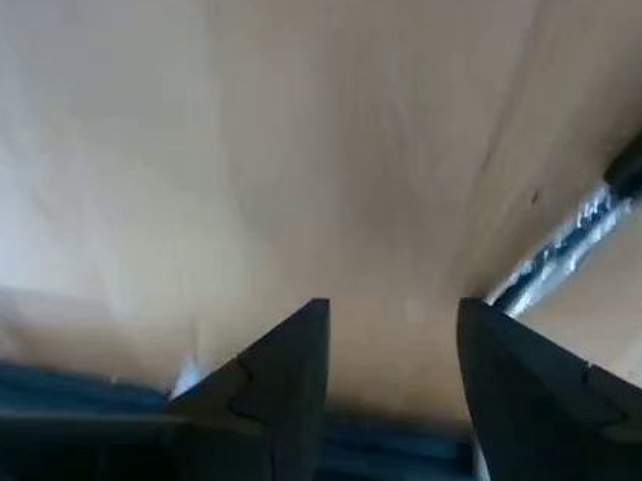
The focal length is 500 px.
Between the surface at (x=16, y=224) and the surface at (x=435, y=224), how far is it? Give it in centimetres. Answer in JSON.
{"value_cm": 9.8}
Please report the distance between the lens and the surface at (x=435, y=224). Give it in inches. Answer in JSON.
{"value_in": 3.7}
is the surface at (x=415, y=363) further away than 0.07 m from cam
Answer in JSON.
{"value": true}
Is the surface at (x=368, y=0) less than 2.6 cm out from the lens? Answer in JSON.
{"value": false}
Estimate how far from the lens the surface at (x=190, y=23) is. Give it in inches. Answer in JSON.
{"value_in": 2.8}
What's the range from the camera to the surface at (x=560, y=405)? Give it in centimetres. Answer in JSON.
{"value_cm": 6.1}
